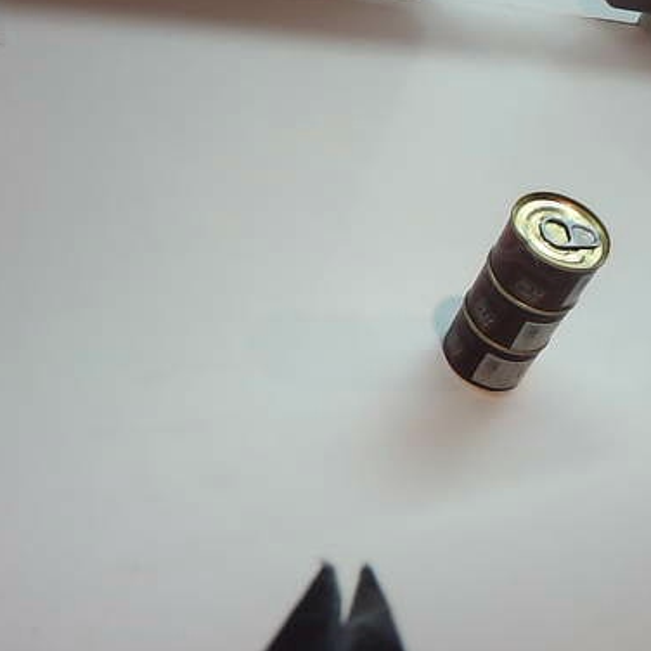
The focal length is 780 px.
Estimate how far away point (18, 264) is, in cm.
40.2
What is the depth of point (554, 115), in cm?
71.6
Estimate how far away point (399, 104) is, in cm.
63.8
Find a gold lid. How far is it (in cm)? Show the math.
Location: (558, 229)
Edges: (516, 202), (602, 259)
Size in the image = √((602 - 516)² + (259 - 202)²) = 103 px
Real size ≈ 5.2 cm
Depth = focal length · real size / size in the image = 780 · 5.2 / 103 = 39.4 cm
